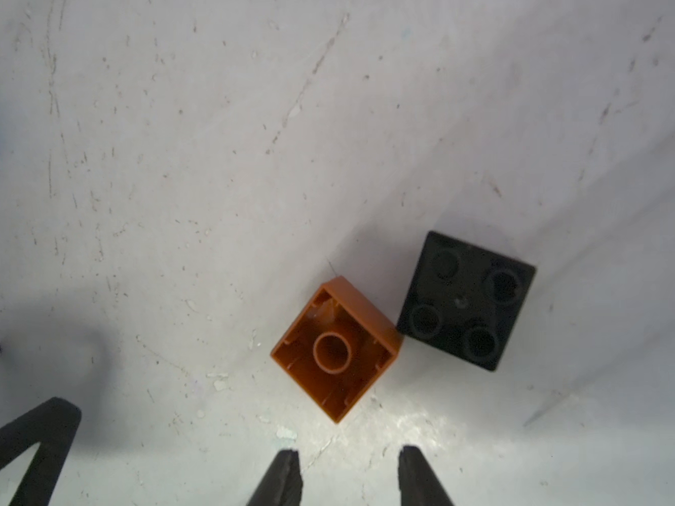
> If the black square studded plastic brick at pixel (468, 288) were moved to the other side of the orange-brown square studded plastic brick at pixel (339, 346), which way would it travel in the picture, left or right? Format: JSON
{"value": "left"}
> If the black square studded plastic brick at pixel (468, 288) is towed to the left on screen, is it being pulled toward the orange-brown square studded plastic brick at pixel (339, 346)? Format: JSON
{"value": "yes"}
